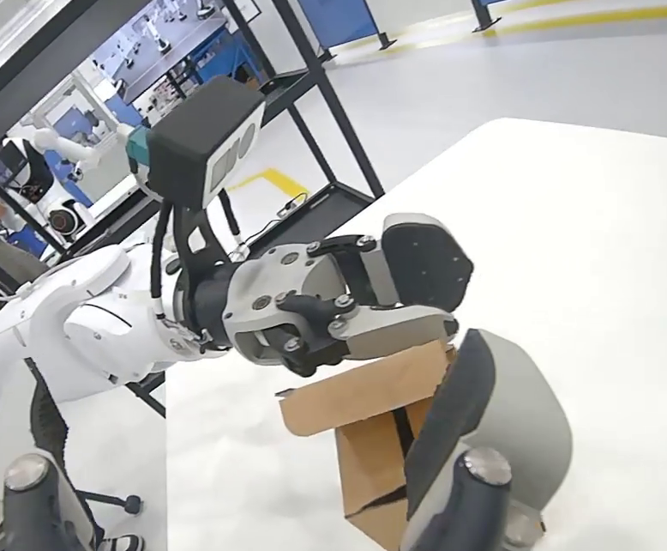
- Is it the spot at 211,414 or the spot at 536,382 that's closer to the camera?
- The spot at 536,382
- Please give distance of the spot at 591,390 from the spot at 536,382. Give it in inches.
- Approximately 9.6 inches
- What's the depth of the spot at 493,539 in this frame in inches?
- Approximately 2.7 inches
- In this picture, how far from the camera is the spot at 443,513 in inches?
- Approximately 2.8 inches
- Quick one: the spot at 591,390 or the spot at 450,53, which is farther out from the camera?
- The spot at 450,53
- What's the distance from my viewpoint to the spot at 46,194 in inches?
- Approximately 69.9 inches
